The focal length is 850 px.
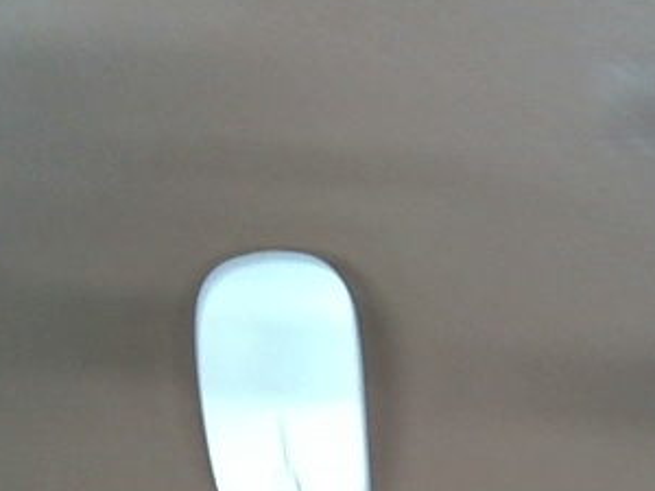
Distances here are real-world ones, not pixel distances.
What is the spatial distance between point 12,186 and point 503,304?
0.185m

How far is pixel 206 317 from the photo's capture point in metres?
0.310

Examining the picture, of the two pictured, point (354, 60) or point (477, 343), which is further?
point (477, 343)

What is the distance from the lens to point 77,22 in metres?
0.295

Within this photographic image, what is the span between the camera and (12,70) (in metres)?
0.301

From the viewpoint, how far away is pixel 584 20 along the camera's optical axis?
283mm

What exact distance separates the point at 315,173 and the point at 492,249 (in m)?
0.069

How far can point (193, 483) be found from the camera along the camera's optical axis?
0.337 metres

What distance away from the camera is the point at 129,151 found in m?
0.305

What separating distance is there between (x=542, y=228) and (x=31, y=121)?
187mm

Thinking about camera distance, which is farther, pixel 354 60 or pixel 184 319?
pixel 184 319

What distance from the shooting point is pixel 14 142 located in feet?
1.009

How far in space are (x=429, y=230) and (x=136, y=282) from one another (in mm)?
110

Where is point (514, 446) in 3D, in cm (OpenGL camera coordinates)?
(7.2, -7.7, -32.3)

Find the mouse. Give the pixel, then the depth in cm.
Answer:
[280,420], 31.6 cm

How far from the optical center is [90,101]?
0.302 metres

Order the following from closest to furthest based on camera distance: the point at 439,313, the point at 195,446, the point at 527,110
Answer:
the point at 527,110
the point at 439,313
the point at 195,446

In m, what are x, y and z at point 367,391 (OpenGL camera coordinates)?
(0.015, -0.056, -0.322)
